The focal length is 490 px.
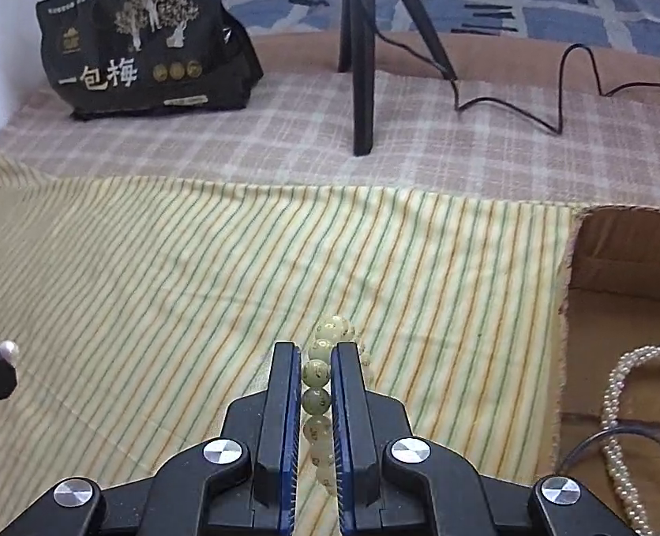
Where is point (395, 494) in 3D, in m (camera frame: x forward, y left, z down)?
(0.076, -0.011, 0.039)

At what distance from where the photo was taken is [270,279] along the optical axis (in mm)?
302

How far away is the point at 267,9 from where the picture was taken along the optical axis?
0.631 meters

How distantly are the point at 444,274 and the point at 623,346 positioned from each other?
11.4 centimetres

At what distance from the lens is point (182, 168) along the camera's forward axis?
0.390m

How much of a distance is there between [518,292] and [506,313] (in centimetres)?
1.7

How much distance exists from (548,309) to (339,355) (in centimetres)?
18.5

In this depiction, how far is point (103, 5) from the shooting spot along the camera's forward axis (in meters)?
0.394

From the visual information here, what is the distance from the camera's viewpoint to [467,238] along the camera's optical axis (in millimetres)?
296

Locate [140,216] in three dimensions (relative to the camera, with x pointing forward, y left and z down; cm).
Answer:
(35.8, 14.8, -3.9)

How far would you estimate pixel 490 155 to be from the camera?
0.345 meters

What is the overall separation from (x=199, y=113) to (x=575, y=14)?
497 millimetres

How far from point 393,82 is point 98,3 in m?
0.307

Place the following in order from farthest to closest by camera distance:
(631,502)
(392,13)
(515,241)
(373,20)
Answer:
1. (392,13)
2. (373,20)
3. (515,241)
4. (631,502)

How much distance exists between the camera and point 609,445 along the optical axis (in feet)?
0.636

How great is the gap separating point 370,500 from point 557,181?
0.307m

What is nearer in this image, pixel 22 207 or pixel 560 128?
pixel 560 128

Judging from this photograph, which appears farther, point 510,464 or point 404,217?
point 404,217

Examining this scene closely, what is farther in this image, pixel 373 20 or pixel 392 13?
pixel 392 13

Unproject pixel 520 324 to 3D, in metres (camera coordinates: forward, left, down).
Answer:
(0.253, -0.105, 0.032)

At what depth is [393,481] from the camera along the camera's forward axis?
78mm

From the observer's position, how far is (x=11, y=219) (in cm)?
38.6

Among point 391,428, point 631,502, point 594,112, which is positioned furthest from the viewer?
point 594,112
